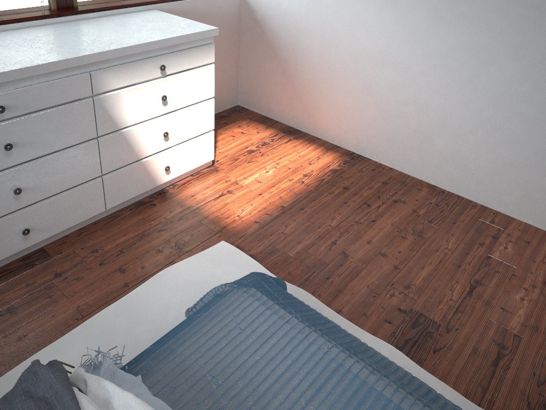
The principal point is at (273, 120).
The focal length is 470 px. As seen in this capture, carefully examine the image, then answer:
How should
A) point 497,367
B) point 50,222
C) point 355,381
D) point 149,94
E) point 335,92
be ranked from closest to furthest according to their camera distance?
point 355,381 < point 497,367 < point 50,222 < point 149,94 < point 335,92

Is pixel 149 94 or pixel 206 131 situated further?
pixel 206 131

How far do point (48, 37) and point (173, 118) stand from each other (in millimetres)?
722

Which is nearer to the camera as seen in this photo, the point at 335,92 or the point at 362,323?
the point at 362,323

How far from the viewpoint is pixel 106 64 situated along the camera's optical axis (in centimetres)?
213

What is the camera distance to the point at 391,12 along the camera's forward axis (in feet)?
8.97

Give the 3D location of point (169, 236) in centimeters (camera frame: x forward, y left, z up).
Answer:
(230, 51, -57)

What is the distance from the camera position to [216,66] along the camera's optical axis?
11.5 ft

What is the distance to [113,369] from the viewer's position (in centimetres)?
128

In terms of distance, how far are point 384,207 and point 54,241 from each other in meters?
1.73

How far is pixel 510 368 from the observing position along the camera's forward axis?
1.74m

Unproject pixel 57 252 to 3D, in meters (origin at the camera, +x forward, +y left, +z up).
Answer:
(2.16, 1.00, -0.61)

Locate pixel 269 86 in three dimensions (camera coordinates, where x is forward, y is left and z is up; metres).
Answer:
(3.55, 0.03, 0.26)

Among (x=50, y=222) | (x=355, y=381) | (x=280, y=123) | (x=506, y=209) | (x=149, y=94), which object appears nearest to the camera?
(x=355, y=381)

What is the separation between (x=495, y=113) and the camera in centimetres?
251

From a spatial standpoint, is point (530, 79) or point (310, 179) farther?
point (310, 179)

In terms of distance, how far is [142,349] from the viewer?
169 cm

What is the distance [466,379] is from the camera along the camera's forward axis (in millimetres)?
1686

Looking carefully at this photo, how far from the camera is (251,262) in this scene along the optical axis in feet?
7.07

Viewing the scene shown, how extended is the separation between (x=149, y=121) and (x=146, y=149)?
153mm

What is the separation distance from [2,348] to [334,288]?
131 centimetres

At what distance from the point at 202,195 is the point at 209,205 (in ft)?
0.34

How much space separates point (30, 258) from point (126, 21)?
129 cm
